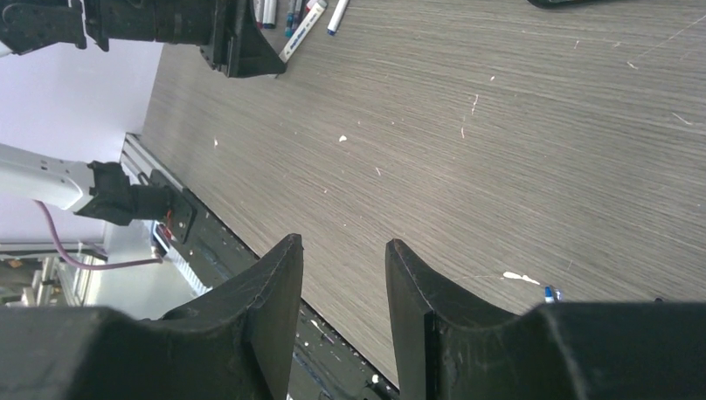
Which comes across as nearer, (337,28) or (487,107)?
(487,107)

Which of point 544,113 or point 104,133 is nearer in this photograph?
point 544,113

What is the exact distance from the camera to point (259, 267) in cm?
10.7

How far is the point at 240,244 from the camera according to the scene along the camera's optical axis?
54.2 cm

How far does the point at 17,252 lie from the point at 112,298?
24.7 centimetres

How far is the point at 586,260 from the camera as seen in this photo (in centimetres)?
26.3

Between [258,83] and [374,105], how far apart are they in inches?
8.88

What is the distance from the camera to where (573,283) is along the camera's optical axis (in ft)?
0.88

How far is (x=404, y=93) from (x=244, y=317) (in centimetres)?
33.7

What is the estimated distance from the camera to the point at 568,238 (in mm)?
271

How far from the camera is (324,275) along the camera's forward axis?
42.7cm

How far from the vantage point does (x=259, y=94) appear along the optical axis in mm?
539

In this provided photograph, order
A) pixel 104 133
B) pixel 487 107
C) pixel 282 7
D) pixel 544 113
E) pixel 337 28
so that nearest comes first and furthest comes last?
1. pixel 544 113
2. pixel 487 107
3. pixel 337 28
4. pixel 282 7
5. pixel 104 133

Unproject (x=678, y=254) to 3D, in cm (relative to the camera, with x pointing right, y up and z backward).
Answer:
(20.1, -3.4, -23.2)

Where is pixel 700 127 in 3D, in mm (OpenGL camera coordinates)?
(212, 44, -230)

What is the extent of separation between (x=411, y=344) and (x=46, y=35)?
0.43m

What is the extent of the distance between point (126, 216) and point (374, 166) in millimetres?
456

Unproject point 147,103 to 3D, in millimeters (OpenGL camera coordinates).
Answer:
(-487, 228, -885)

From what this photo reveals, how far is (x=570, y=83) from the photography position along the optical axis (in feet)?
0.91

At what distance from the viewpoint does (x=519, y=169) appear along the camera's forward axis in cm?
29.8

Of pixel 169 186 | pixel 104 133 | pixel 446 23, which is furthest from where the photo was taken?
pixel 104 133

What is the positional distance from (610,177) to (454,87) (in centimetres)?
14.6

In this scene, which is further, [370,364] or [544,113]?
[370,364]
